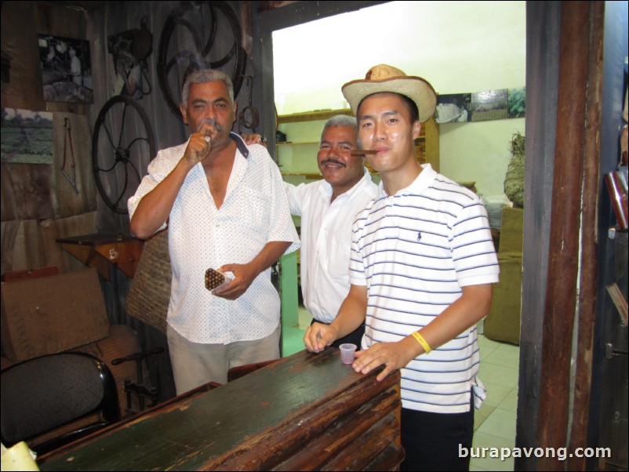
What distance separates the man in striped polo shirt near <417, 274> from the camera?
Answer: about 1.79 m
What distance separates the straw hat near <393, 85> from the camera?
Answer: about 1.87 m
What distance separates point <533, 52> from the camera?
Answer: about 2.02 m
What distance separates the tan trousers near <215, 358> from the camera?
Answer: about 2.39 m
